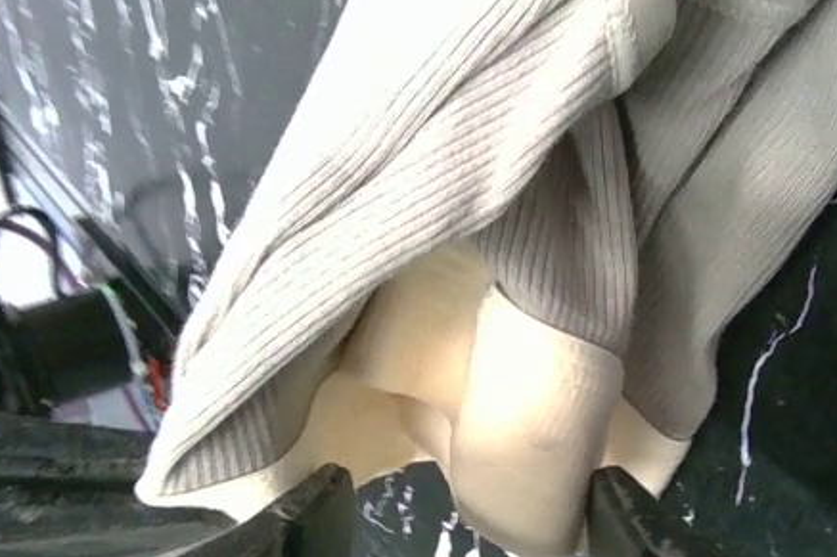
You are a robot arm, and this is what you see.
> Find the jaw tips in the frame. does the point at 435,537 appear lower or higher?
lower
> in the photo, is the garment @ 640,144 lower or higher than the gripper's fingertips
higher
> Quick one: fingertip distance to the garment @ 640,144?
65 millimeters
